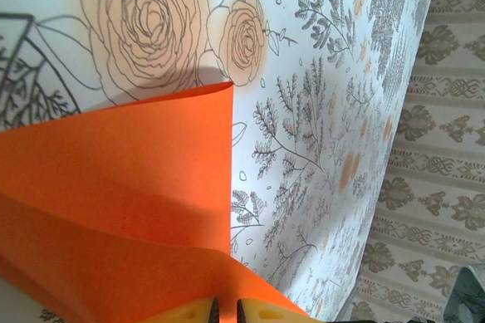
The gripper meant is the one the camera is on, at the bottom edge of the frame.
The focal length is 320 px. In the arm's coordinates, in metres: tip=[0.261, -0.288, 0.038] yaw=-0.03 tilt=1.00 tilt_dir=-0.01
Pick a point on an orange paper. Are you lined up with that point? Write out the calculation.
Orange paper: at (98, 209)
Going straight down, the gripper lands at: (221, 309)
Offset right in the image ≈ -0.020 m
Offset up in the image ≈ 0.037 m
Image right, in the arm's axes = (cos(yaw), sin(yaw)) = (cos(-0.03), sin(-0.03)) = (1.000, -0.030)
Image up, in the arm's axes = (-sin(yaw), cos(yaw)) = (0.030, 1.000)
Move = offset right * image right + offset up * image up = -0.020 * (1.000, -0.030) + 0.037 * (0.030, 1.000) = (-0.019, 0.038) m
New position = tip + move = (0.261, -0.288) + (-0.019, 0.038) = (0.242, -0.250) m
Distance to move = sqrt((-0.019)^2 + 0.038^2) = 0.042 m
Lined up (within 0.02 m)? 0.042 >= 0.02, so no
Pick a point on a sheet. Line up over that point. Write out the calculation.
Sheet: at (317, 65)
Going straight down, the gripper lands at: (221, 309)
Offset right in the image ≈ 0.122 m
Offset up in the image ≈ 0.060 m
Image right, in the arm's axes = (cos(yaw), sin(yaw)) = (cos(-0.03), sin(-0.03)) = (1.000, -0.030)
Image up, in the arm's axes = (-sin(yaw), cos(yaw)) = (0.030, 1.000)
Move = offset right * image right + offset up * image up = 0.122 * (1.000, -0.030) + 0.060 * (0.030, 1.000) = (0.124, 0.056) m
New position = tip + move = (0.261, -0.288) + (0.124, 0.056) = (0.385, -0.232) m
Distance to move = sqrt(0.124^2 + 0.056^2) = 0.136 m
Lined up to begin with (within 0.02 m)? 0.136 >= 0.02, so no
